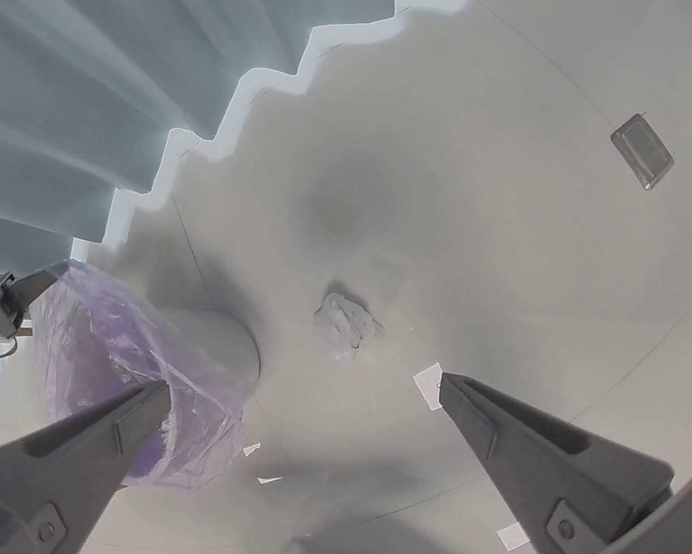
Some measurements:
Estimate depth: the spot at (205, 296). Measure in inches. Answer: It's about 19.9 inches away.
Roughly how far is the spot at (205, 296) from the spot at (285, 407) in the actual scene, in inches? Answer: It's about 9.7 inches.
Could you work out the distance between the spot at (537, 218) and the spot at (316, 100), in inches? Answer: approx 17.3 inches
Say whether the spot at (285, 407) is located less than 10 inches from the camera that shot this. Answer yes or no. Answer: no
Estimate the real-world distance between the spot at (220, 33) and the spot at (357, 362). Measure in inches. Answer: approx 23.9 inches
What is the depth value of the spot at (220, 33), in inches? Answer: Close to 14.9 inches.
